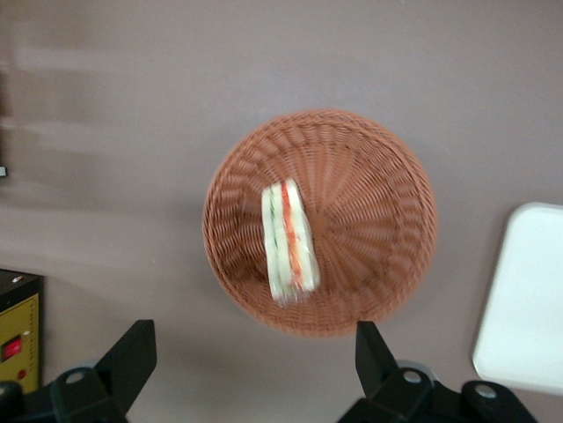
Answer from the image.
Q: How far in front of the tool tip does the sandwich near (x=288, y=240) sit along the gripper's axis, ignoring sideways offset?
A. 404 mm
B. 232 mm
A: B
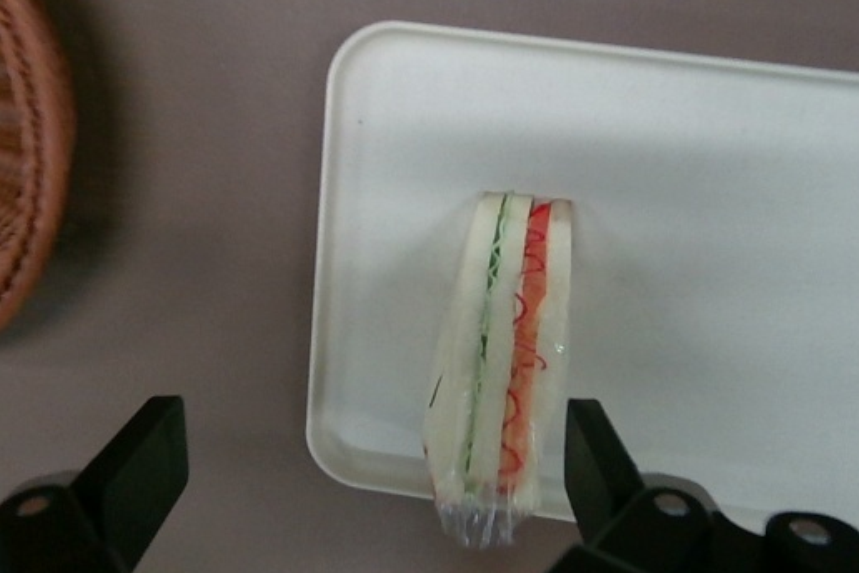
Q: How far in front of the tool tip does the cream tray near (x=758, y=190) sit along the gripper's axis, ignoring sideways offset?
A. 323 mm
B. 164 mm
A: B
